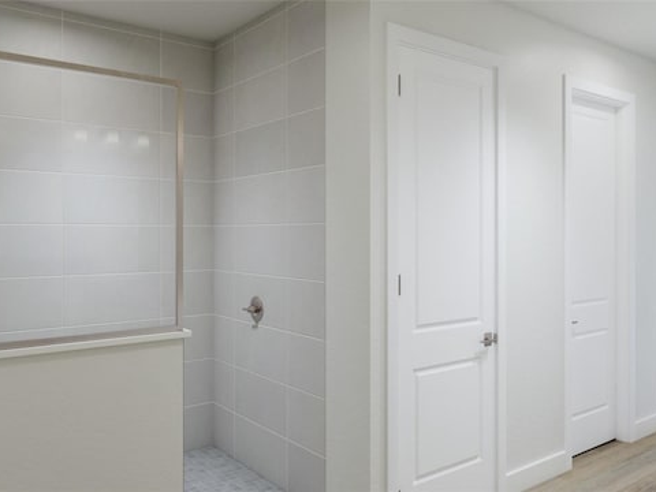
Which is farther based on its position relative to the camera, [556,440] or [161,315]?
[556,440]

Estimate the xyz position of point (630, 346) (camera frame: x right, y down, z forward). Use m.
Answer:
(2.07, 0.69, 3.90)

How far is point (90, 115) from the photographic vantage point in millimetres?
2071

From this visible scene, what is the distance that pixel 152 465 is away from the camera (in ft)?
7.15

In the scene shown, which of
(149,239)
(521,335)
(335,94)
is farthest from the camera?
(521,335)

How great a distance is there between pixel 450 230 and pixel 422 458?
1091mm

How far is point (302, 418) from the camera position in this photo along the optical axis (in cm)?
287

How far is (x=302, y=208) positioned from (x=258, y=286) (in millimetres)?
613

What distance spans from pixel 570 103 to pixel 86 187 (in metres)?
2.79

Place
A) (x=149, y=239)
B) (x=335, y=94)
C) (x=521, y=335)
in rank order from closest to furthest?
(x=149, y=239) < (x=335, y=94) < (x=521, y=335)

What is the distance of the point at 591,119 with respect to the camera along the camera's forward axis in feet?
12.3

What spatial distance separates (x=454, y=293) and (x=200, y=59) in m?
2.19

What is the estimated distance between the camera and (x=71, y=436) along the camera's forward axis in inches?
79.2

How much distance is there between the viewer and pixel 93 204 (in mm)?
2044

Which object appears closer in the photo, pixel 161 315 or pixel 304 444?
pixel 161 315

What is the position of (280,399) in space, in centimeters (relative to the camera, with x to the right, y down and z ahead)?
(-26, 83, 304)

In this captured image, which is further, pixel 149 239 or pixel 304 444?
pixel 304 444

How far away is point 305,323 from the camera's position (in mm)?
2859

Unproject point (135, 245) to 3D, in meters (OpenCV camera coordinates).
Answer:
(-0.74, 0.00, 2.14)

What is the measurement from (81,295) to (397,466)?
1.54m

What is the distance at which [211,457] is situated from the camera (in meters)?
3.49

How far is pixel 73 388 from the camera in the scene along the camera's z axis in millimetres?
2021

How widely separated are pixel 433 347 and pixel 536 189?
3.86 ft
